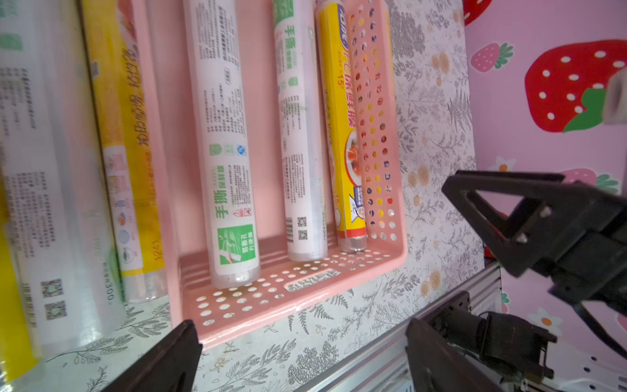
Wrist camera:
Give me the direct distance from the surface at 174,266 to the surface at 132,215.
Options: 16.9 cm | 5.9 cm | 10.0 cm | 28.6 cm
5.9 cm
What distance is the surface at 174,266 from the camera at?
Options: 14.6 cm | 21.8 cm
14.6 cm
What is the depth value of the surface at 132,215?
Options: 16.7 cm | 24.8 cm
16.7 cm
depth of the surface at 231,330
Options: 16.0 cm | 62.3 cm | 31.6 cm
16.0 cm
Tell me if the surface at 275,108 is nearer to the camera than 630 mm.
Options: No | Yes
Yes
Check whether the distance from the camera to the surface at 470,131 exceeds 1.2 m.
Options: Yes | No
No
